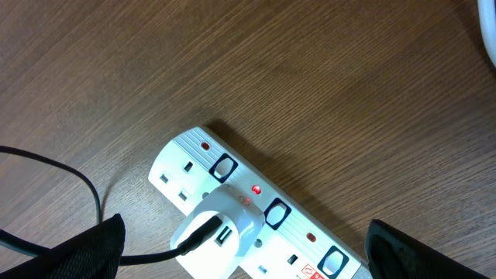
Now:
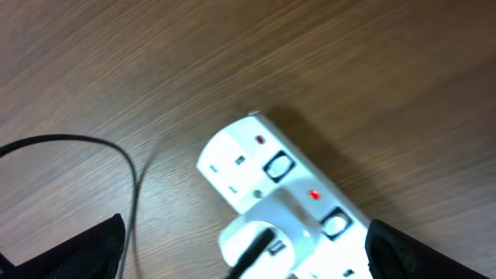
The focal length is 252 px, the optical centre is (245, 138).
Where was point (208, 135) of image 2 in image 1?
[158, 150]
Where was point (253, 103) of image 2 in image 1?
[192, 119]
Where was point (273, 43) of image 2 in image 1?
[204, 61]
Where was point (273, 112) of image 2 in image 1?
[210, 125]
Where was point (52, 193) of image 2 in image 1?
[24, 224]
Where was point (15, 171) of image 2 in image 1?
out of view
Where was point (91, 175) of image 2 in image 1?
[58, 202]
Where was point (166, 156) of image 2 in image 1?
[122, 177]
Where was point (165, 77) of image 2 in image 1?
[113, 103]
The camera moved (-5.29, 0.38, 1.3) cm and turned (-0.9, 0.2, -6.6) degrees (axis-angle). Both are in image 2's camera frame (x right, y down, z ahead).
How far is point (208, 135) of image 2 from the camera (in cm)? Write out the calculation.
Same point in image 1: (158, 150)
Lens distortion: small
Without the rotation = (158, 150) rotated by (0.9, -0.2, 6.6) degrees = (156, 136)
Parallax in x = 156 - 208 = -52 px
Pixels from centre = 156 - 245 = -89 px
Depth = (focal length * move right - pixels from centre * move ahead) / parallax = (252 * (-5.29) - (-89) * 1.3) / (-52) = (-1333.08 - (-115.7)) / (-52) = -1217.38 / (-52) = 23.4 cm
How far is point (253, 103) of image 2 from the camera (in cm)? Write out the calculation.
Same point in image 1: (192, 119)
Lens distortion: small
Without the rotation = (192, 119) rotated by (0.9, -0.2, 6.6) degrees = (194, 109)
Parallax in x = 194 - 253 = -59 px
Pixels from centre = 194 - 245 = -51 px
Depth = (focal length * move right - pixels from centre * move ahead) / parallax = (252 * (-5.29) - (-51) * 1.3) / (-59) = (-1333.08 - (-66.3)) / (-59) = -1266.78 / (-59) = 21.5 cm
